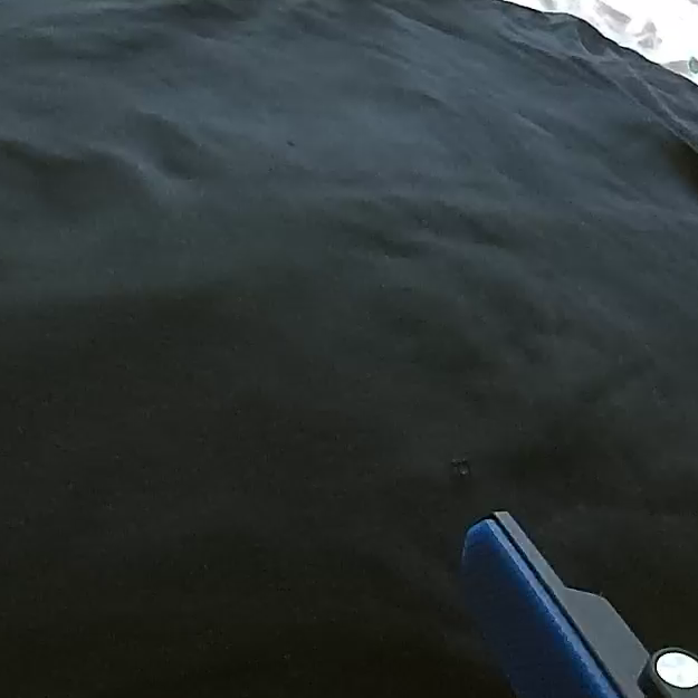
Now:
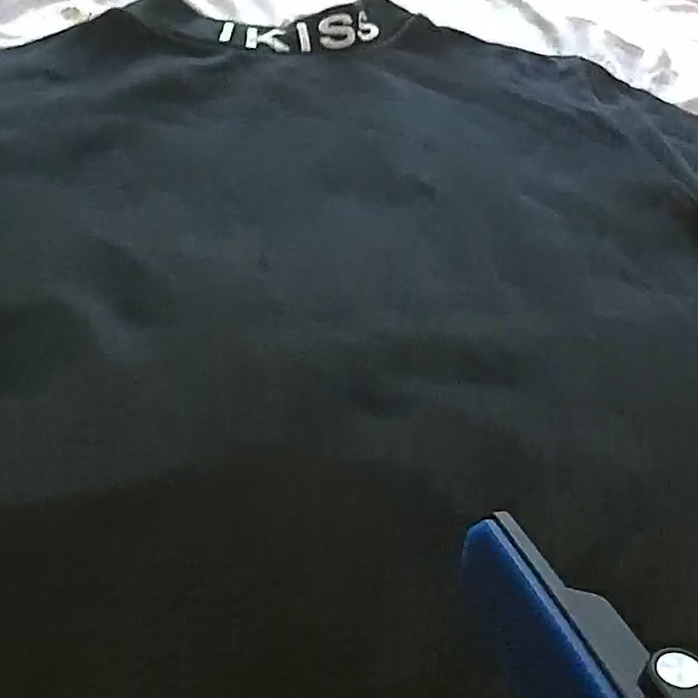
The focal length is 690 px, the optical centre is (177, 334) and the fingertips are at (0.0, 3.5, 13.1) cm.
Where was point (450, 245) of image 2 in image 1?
[455, 144]
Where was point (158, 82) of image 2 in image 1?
[191, 2]
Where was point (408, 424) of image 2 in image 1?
[422, 264]
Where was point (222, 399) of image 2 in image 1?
[259, 233]
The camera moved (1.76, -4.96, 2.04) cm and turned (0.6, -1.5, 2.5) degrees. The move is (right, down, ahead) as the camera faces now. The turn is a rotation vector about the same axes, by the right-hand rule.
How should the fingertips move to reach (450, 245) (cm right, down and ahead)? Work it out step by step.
Match in image 1: (455, 144)
Lens distortion: too large to triangulate
Estimated depth ≈ 24.4 cm
Right of the camera ≈ 10.3 cm
Down from the camera ≈ -3.4 cm
Offset = (right, down, depth) − fingertips = (10.3, -3.4, 24.4) − (0.0, 3.5, 13.1) = (10.3, -6.9, 11.3) cm
Between the fingers? no
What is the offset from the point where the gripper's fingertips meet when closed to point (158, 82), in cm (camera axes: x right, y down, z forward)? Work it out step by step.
Match in image 1: (191, 2)
Lens distortion: too large to triangulate
Estimated depth ≈ 30.2 cm
Right of the camera ≈ -0.9 cm
Down from the camera ≈ -11.6 cm
Offset = (right, down, depth) − fingertips = (-0.9, -11.6, 30.2) − (0.0, 3.5, 13.1) = (-0.9, -15.1, 17.1) cm
Between the fingers? no
